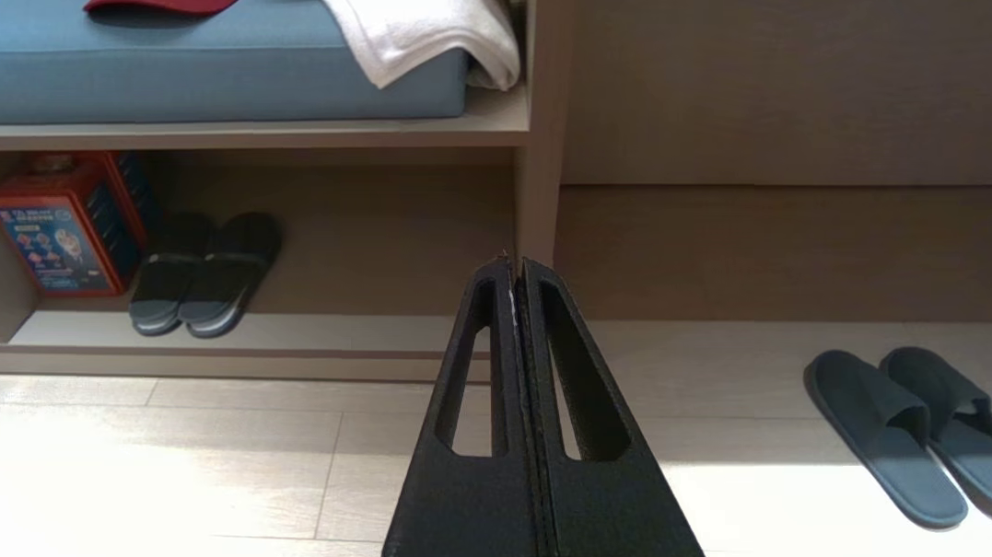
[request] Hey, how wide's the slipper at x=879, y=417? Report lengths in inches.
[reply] 4.3 in
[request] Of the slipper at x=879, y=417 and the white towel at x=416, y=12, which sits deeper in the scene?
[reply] The slipper
